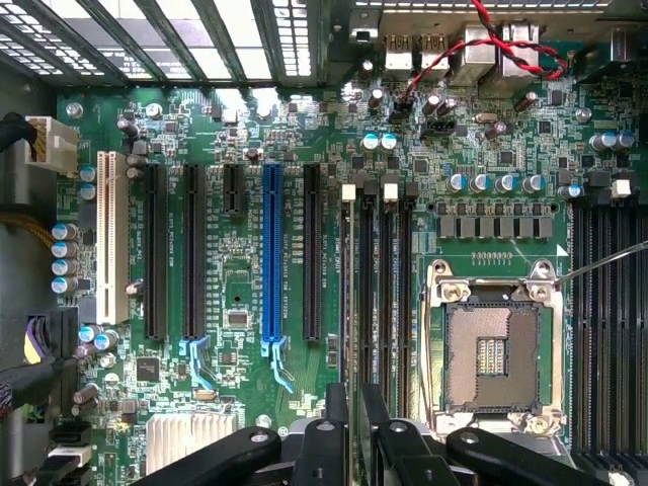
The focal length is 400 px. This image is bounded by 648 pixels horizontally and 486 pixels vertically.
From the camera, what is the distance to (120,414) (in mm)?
210

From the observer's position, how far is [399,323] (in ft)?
0.692

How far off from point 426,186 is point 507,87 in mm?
62

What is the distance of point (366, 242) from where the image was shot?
21.1 centimetres

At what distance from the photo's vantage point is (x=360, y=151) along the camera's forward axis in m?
0.212

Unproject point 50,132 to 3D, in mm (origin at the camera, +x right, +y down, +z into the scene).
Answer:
(-129, -55, 186)

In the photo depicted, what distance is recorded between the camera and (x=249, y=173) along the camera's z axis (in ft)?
0.695

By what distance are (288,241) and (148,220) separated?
0.071 m

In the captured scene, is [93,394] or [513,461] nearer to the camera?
[513,461]

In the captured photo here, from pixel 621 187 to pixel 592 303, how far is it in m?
0.062

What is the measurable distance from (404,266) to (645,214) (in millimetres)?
132

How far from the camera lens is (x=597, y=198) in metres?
0.194

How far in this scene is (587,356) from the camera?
21.1cm

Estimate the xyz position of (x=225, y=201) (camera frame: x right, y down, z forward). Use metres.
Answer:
(-0.050, -0.023, 0.202)

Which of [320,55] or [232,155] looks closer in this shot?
[320,55]

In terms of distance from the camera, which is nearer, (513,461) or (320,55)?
(513,461)

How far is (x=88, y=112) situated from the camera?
0.688 feet

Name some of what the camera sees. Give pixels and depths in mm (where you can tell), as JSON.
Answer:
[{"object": "ram", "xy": [351, 304]}, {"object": "open CPU socket", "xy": [493, 349], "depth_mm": 212}]
